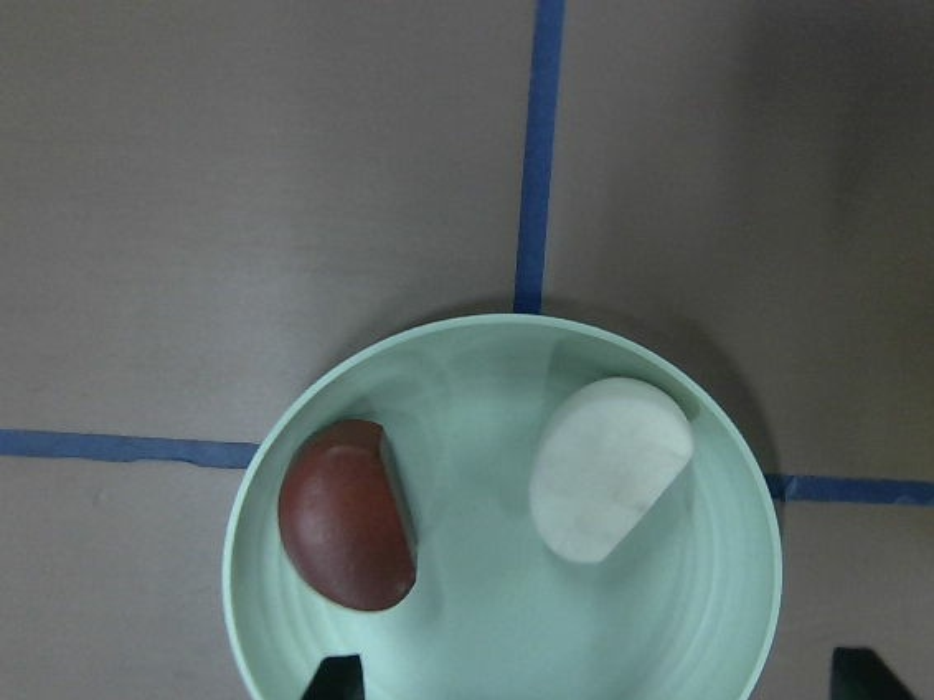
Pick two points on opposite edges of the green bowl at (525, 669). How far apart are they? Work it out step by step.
Physical size ≈ 19.6 cm
Edge pixels: (225, 553), (779, 553)
Size in the image = 779 - 225 = 554 px
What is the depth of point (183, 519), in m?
0.29
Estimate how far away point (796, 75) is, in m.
0.27
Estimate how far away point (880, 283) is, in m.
0.28
